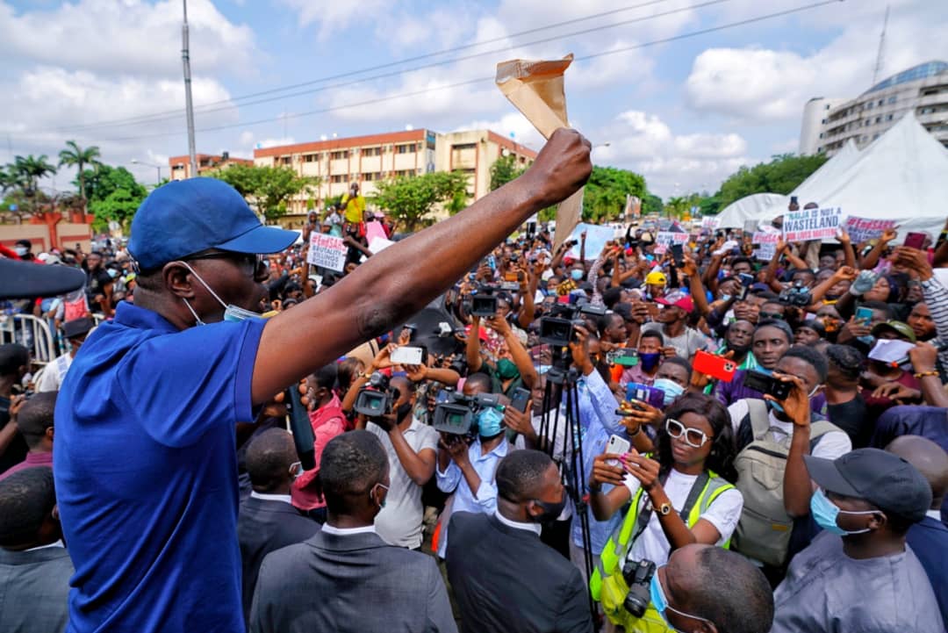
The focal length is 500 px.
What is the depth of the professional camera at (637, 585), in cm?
196.7
